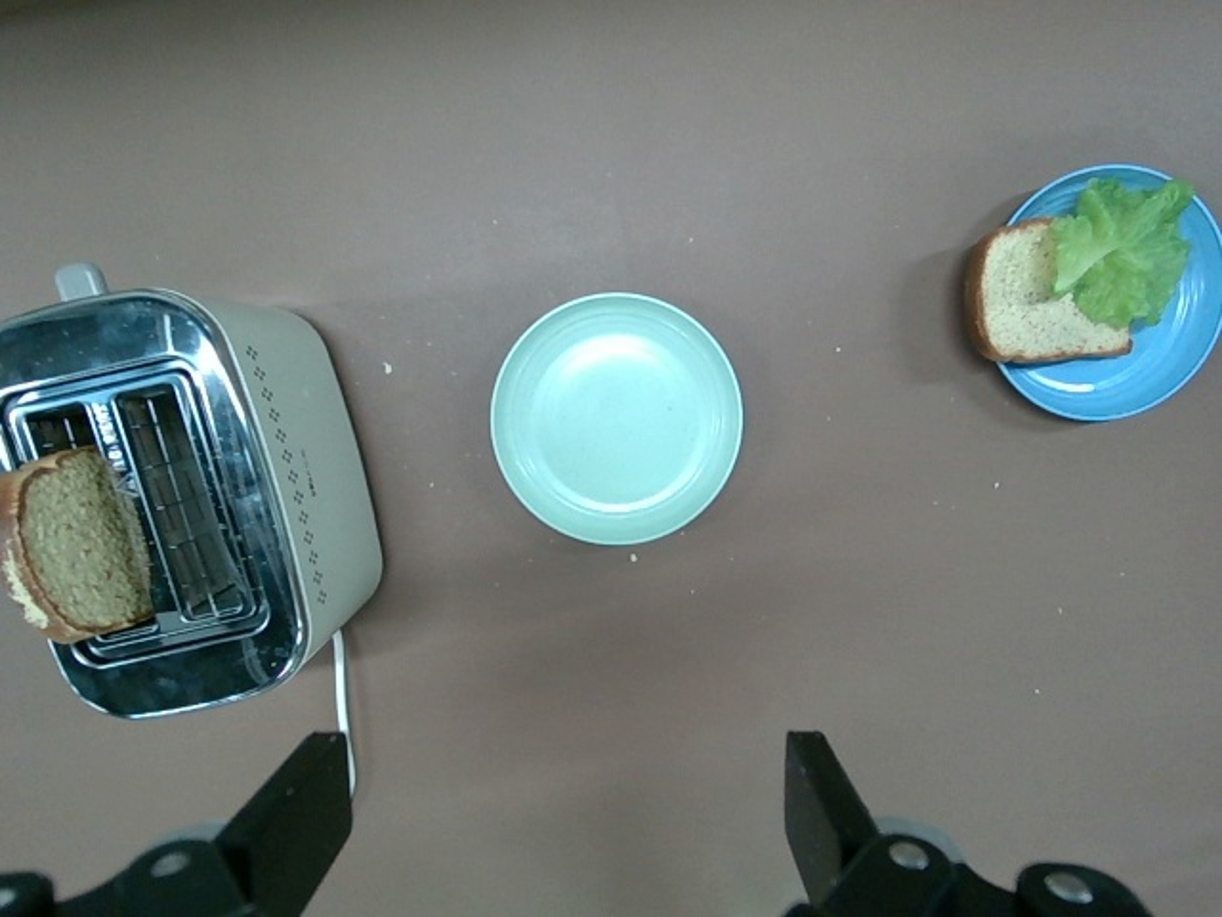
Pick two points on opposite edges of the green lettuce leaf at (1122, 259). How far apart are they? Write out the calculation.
Physical span ≈ 10.7 cm
Endpoints: (1122, 186), (1122, 325)
Span in pixels = 325 - 186 = 139 px
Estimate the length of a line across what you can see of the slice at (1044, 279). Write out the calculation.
Physical span ≈ 10.6 cm
Endpoints: (1038, 220), (1052, 359)
Span in pixels = √((1052 - 1038)² + (359 - 220)²) = 140 px
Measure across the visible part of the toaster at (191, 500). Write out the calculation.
Physical span ≈ 24.3 cm
Endpoints: (134, 291), (245, 697)
Span in pixels = √((245 - 134)² + (697 - 291)²) = 421 px
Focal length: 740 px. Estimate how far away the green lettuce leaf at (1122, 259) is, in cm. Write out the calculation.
Depth = focal length · physical span / span in pixels = 740 · 10.7 / 139 = 57.0 cm
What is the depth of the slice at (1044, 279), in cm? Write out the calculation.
Depth = focal length · physical span / span in pixels = 740 · 10.6 / 140 = 56.0 cm
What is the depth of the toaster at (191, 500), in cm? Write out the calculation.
Depth = focal length · physical span / span in pixels = 740 · 24.3 / 421 = 42.7 cm
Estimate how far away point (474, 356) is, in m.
0.597
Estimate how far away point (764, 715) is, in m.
0.647
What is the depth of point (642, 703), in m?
0.643
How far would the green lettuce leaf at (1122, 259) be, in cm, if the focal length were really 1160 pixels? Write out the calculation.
Depth = focal length · physical span / span in pixels = 1160 · 10.7 / 139 = 89.3 cm
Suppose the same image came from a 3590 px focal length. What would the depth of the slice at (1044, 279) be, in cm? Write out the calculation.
Depth = focal length · physical span / span in pixels = 3590 · 10.6 / 140 = 271.8 cm
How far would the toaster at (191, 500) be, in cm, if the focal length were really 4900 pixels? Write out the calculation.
Depth = focal length · physical span / span in pixels = 4900 · 24.3 / 421 = 282.8 cm
